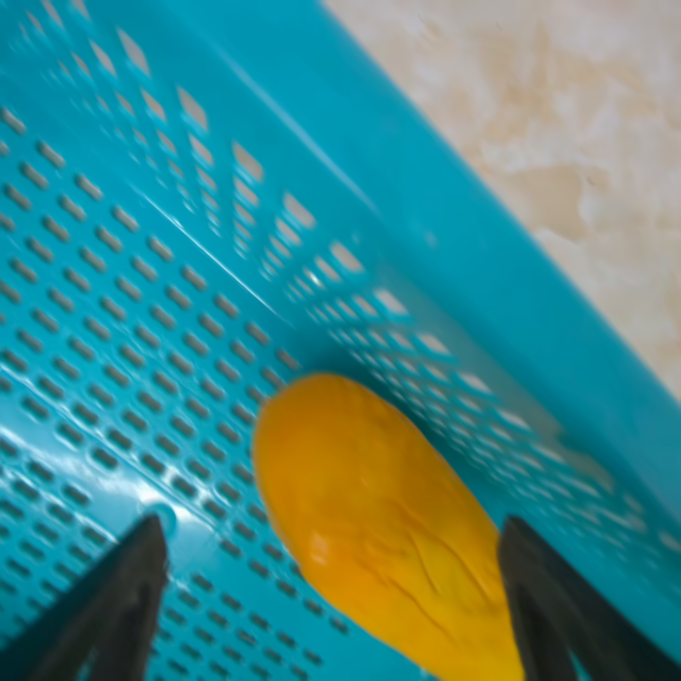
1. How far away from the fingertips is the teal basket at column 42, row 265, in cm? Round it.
The teal basket at column 42, row 265 is 13 centimeters away.
